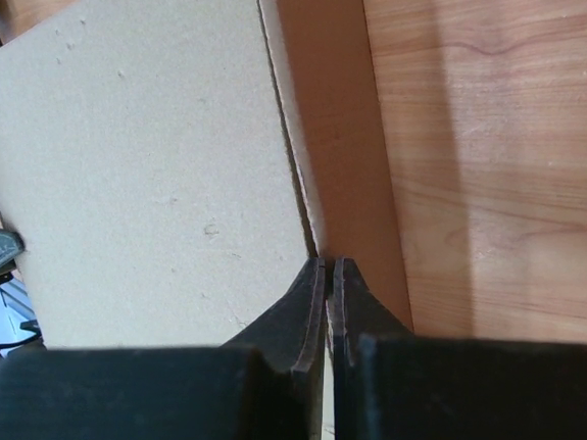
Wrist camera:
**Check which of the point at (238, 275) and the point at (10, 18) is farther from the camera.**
The point at (10, 18)

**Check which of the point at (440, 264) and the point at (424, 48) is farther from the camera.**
The point at (440, 264)

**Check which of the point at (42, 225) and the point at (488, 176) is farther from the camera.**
The point at (42, 225)

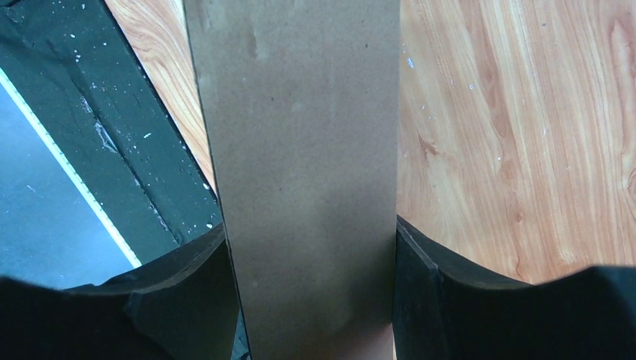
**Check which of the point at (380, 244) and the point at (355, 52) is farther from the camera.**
The point at (380, 244)

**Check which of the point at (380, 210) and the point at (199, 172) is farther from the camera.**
The point at (199, 172)

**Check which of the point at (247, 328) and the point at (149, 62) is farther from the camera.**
The point at (149, 62)

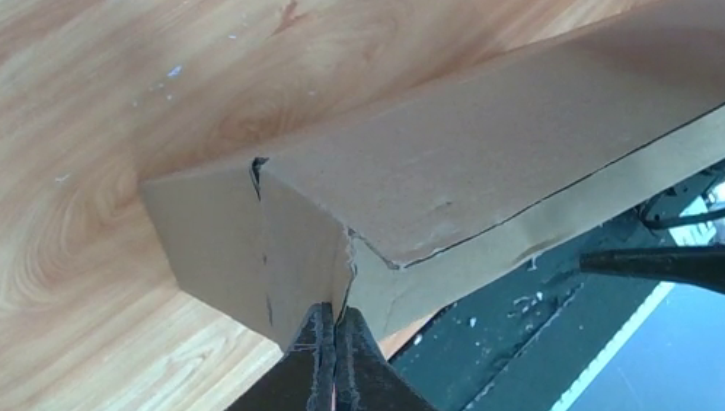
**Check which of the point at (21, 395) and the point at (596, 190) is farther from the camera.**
The point at (21, 395)

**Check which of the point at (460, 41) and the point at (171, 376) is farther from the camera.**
The point at (460, 41)

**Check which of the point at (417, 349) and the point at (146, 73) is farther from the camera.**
The point at (417, 349)

